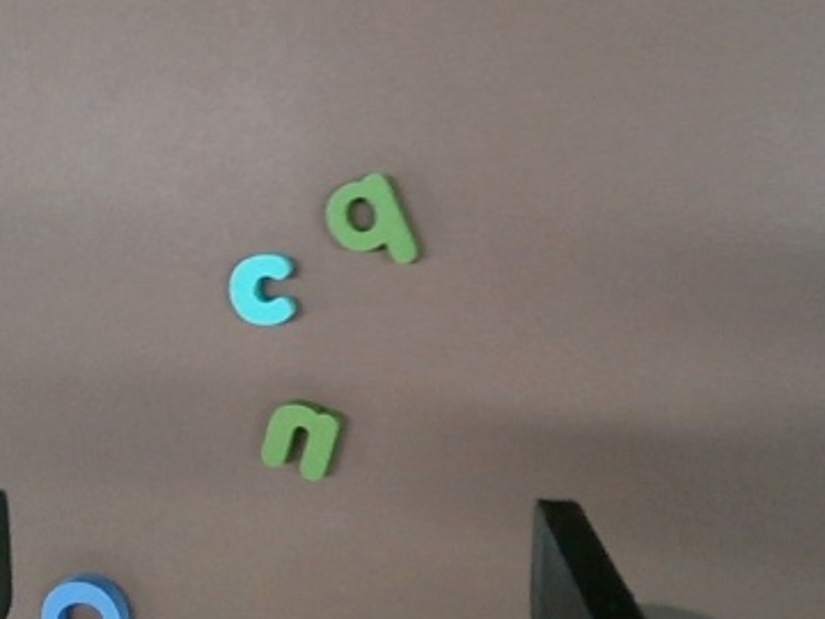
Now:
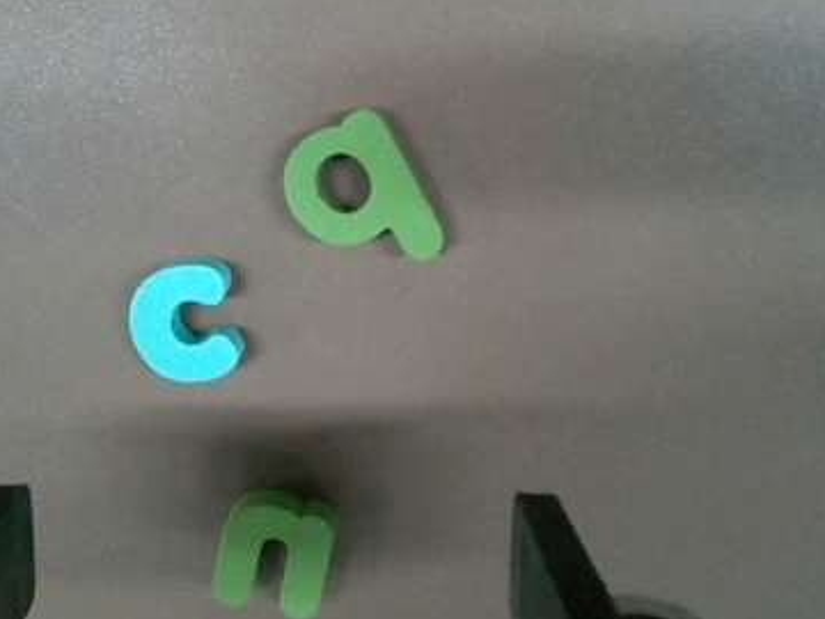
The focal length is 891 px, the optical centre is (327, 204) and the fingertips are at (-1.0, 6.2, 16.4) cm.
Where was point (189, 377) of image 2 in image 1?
[262, 321]
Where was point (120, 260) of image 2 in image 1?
[223, 251]
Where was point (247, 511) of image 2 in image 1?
[286, 408]
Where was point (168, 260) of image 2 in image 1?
[255, 252]
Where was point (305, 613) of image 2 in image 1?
[317, 476]
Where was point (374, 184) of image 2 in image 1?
[379, 217]
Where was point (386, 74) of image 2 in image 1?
[392, 155]
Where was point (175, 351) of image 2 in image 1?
[254, 306]
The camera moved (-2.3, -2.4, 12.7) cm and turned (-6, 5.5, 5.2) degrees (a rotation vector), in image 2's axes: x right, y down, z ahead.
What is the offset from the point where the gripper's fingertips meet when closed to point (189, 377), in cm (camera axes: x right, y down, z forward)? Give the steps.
In image 1: (262, 321)
Lens distortion: small
Without the rotation = (262, 321) rotated by (6, -5.5, -5.2) degrees = (183, 237)
Parallax in y = 237 − 377 = -140 px
Pixels from centre = 237 − 204 = 33 px
Depth = (focal length × move down − pixels from centre × move ahead) / parallax = (891 × (-2.4) − 33 × 12.7) / (-140) = (-2138.4 − 419.1) / (-140) = -2557.5 / (-140) = 18.3 cm
Right of the camera = (x − centre x) × depth / focal length = (189 − 327) × 18.3 / 891 = -2.8 cm
Down from the camera = (y − centre y) × depth / focal length = (377 − 204) × 18.3 / 891 = 3.6 cm
Offset = (right, down, depth) − fingertips = (-2.8, 3.6, 18.3) − (-1.0, 6.2, 16.4) = (-1.8, -2.6, 1.9) cm
Between the fingers? no
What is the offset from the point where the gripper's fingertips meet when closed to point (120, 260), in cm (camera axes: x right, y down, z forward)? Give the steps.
In image 1: (223, 251)
Lens distortion: small
Without the rotation = (223, 251) rotated by (6, -5.5, -5.2) degrees = (136, 171)
Parallax in y = 171 − 260 = -89 px
Pixels from centre = 171 − 204 = -33 px
Depth = (focal length × move down − pixels from centre × move ahead) / parallax = (891 × (-2.4) − (-33) × 12.7) / (-89) = (-2138.4 − (-419.1)) / (-89) = -1719.3 / (-89) = 19.3 cm
Right of the camera = (x − centre x) × depth / focal length = (120 − 327) × 19.3 / 891 = -4.5 cm
Down from the camera = (y − centre y) × depth / focal length = (260 − 204) × 19.3 / 891 = 1.2 cm
Offset = (right, down, depth) − fingertips = (-4.5, 1.2, 19.3) − (-1.0, 6.2, 16.4) = (-3.5, -5.0, 2.9) cm
Between the fingers? no
